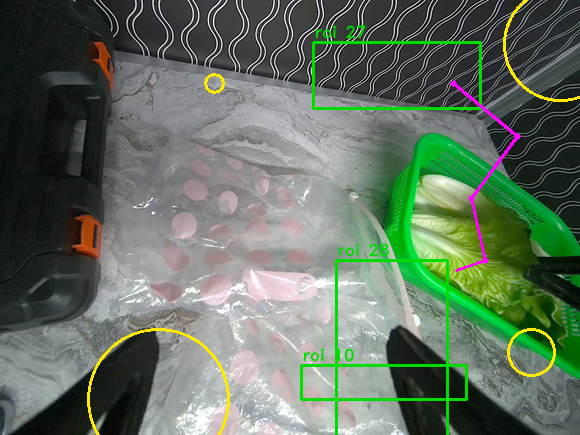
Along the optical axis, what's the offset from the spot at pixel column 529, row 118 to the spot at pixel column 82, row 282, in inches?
-18.2
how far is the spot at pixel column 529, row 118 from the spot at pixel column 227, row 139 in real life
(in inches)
31.8
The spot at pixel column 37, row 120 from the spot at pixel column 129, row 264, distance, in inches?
6.7
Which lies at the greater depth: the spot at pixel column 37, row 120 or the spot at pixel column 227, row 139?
spot at pixel column 227, row 139
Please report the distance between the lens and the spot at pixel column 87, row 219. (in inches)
9.2
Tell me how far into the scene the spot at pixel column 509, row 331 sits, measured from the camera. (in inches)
14.2
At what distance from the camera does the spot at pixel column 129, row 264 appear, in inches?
11.4
